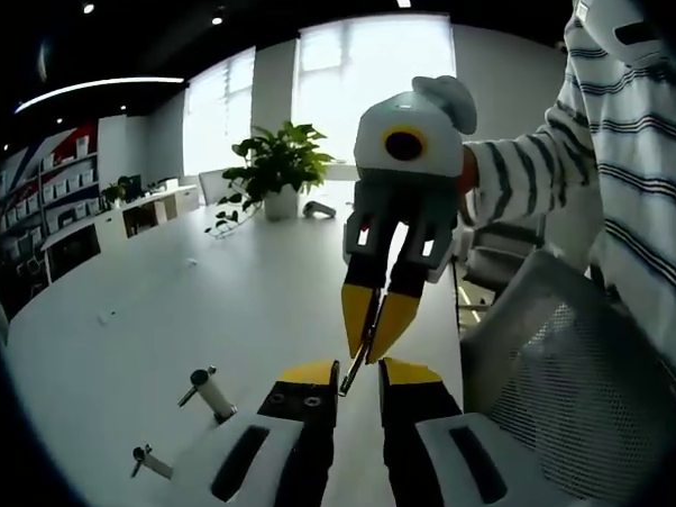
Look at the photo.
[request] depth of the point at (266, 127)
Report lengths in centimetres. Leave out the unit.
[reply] 247.5
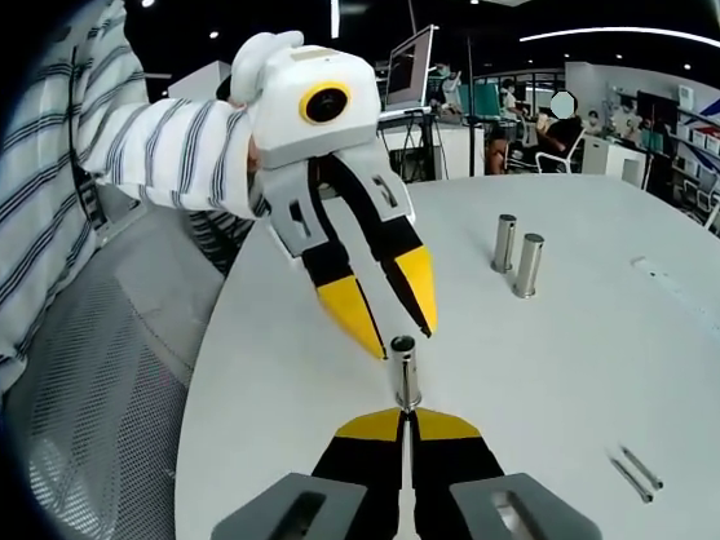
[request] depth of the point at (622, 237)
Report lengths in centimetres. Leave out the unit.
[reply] 30.6
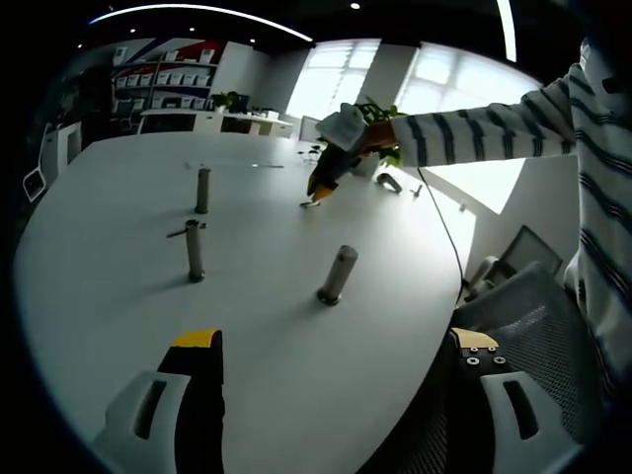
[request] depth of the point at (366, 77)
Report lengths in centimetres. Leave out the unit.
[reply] 231.2
